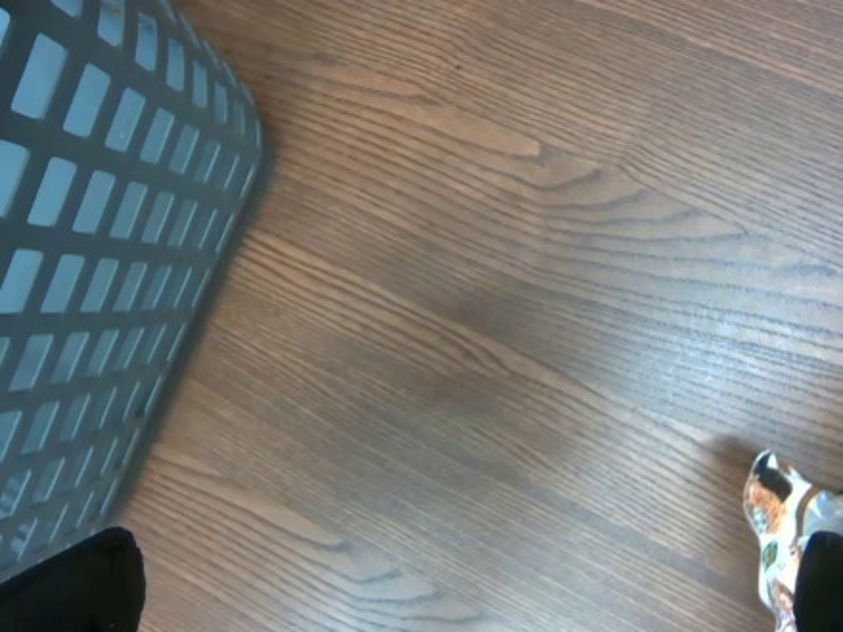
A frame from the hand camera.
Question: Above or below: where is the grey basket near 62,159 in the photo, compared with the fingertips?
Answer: above

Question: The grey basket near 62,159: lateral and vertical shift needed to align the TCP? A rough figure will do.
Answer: 15 cm left, then 3 cm up

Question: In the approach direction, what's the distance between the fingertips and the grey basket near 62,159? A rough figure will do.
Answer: 17 cm

